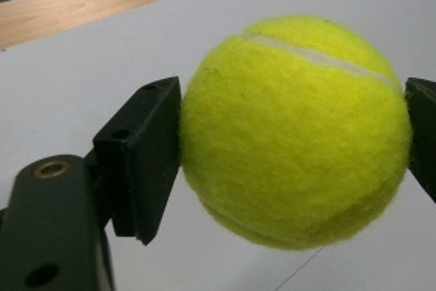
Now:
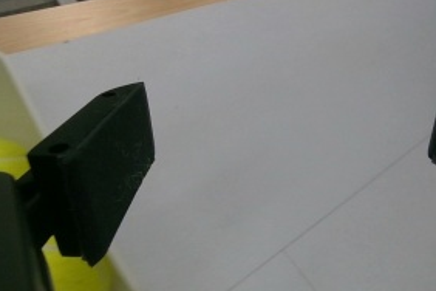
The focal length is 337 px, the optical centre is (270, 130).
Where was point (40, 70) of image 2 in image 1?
out of view
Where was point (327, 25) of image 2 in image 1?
[315, 14]
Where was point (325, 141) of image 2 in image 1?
hidden
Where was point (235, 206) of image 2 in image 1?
[200, 255]
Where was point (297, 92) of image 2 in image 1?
hidden
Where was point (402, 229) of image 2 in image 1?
[401, 273]
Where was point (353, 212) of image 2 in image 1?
[342, 255]
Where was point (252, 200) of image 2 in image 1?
[221, 246]
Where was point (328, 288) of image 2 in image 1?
out of view
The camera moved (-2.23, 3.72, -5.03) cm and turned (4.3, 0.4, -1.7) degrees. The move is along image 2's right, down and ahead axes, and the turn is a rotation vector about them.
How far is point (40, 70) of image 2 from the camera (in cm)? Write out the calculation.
Match in image 1: out of view, so can't triangulate
Depth by eye ≈ 32.0 cm
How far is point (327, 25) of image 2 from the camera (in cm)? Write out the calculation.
Match in image 1: (315, 14)
Lens distortion: small
Corrected for the turn = (315, 14) rotated by (-4.3, -0.4, 1.7) degrees = (315, 43)
Disparity in y = 43 − 25 = 18 px
Pixels from centre = 43 − 130 = -87 px
Depth = (focal length × move down − pixels from centre × move ahead) / disparity = (337 × 3.72 − (-87) × (-5.03)) / 18 = (1253.64 − 437.61) / 18 = 816.03 / 18 = 45.3 cm
